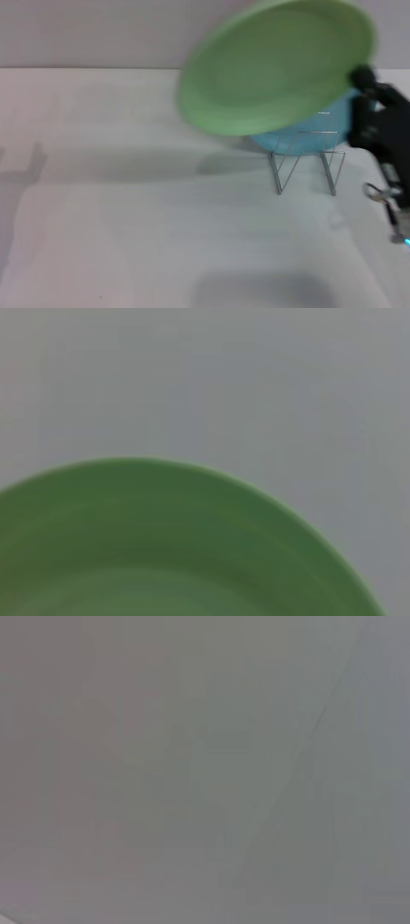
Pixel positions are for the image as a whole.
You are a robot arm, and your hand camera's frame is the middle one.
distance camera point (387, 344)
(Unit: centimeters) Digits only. 26.4
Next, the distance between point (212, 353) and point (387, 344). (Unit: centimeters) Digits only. 7.3
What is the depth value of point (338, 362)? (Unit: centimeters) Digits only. 26.2
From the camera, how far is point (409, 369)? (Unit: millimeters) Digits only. 260
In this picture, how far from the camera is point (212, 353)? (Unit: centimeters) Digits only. 26.6
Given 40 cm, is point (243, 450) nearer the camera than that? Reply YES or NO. YES
